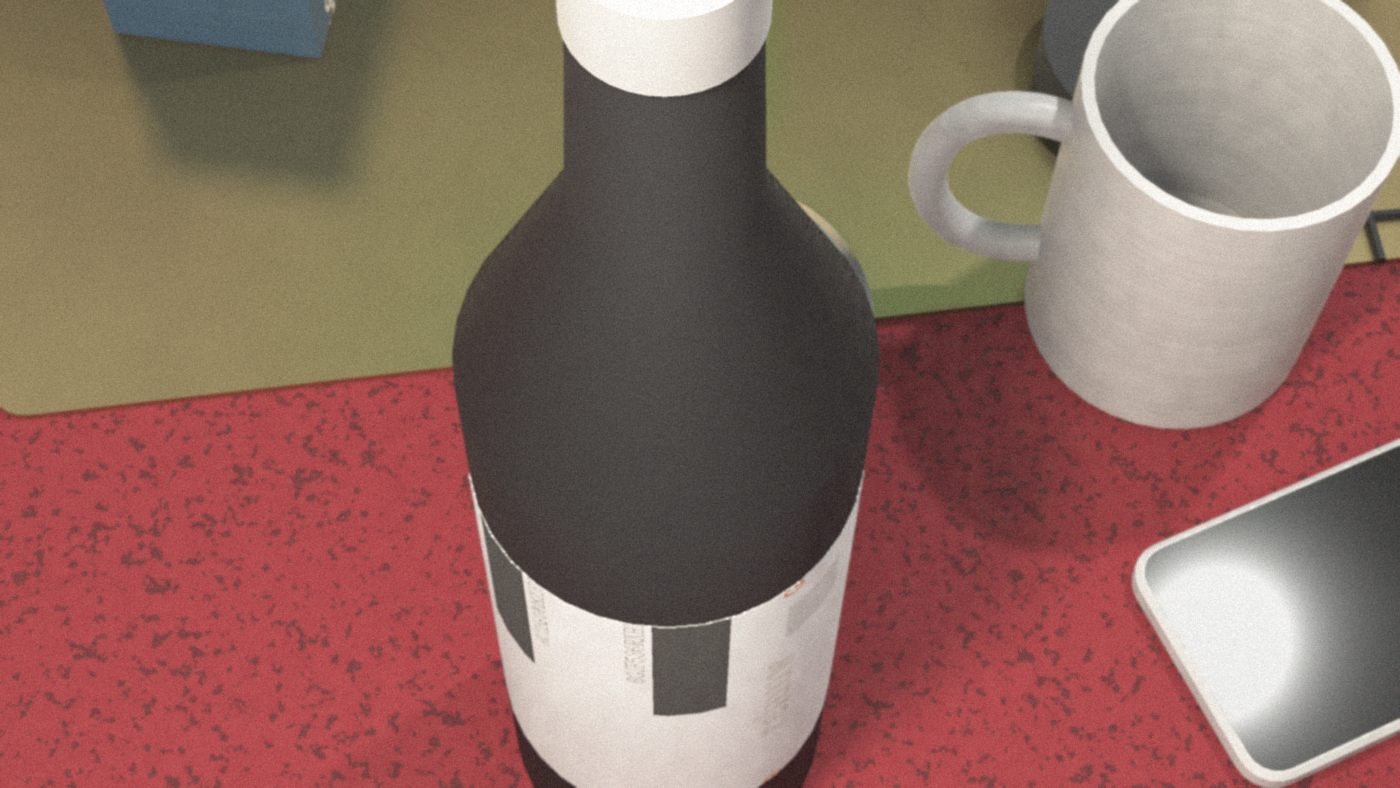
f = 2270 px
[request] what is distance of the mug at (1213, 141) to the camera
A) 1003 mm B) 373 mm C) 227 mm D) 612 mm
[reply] D
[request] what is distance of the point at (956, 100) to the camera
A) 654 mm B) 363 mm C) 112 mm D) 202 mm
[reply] A
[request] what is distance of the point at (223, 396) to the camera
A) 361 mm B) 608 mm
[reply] B
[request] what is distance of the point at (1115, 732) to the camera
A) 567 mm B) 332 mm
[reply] A
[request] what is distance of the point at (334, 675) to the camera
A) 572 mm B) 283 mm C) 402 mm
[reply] A
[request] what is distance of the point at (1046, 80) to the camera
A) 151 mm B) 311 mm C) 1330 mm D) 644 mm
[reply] D
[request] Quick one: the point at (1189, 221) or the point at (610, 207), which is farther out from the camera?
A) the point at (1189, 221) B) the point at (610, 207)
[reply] A
